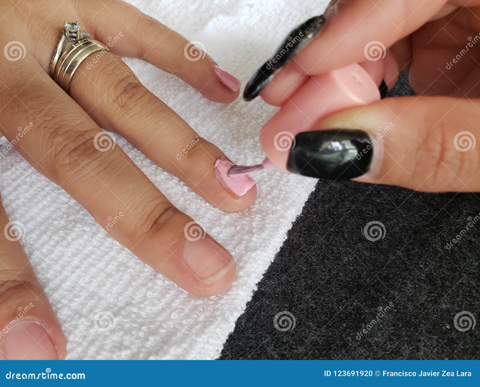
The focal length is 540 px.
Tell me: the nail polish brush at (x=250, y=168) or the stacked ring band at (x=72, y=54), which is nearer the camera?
the nail polish brush
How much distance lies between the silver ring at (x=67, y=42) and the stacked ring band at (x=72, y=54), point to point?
0.4 cm
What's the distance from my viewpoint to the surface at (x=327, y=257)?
14.5 cm
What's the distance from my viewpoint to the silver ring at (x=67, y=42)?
16.5 cm
